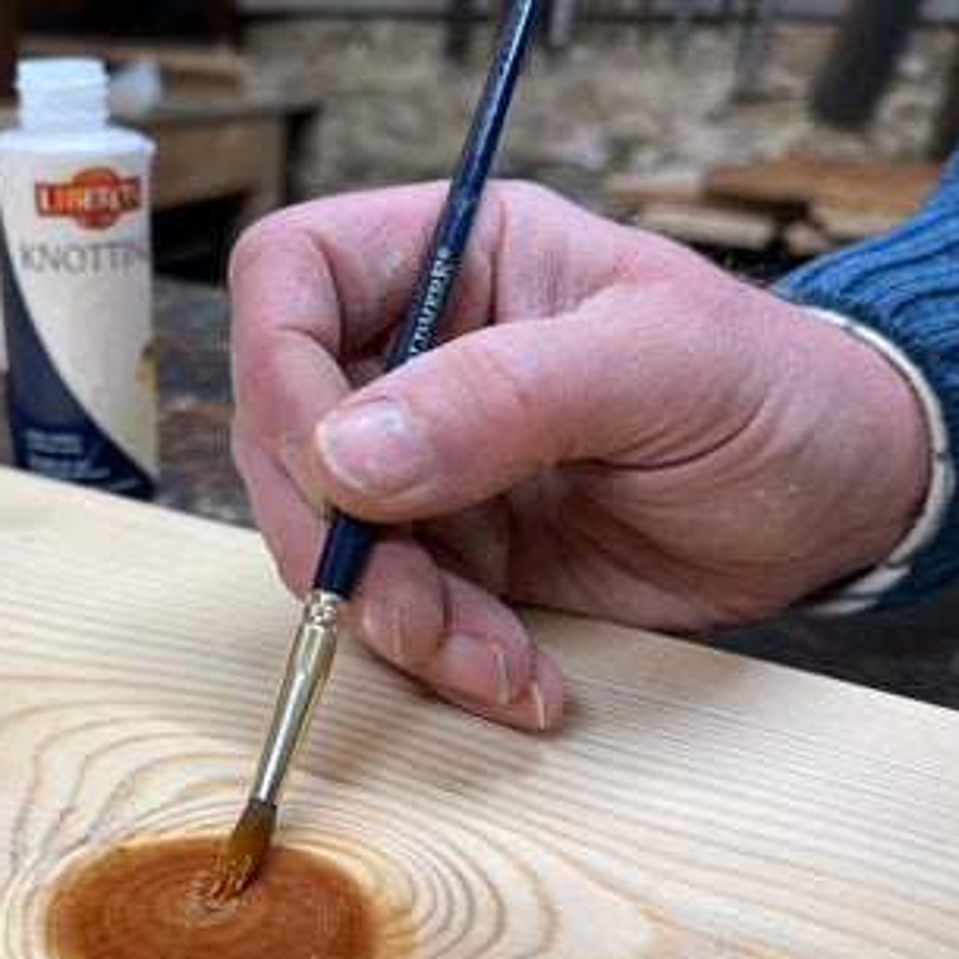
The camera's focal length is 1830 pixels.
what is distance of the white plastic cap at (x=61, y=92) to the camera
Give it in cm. Roughly 55.7 centimeters from the viewpoint.
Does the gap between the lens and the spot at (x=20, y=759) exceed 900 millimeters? No
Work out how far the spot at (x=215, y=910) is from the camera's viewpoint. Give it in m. It's about 0.451 meters away.
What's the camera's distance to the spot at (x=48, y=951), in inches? About 17.5 inches from the camera.
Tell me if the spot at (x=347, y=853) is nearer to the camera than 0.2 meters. No
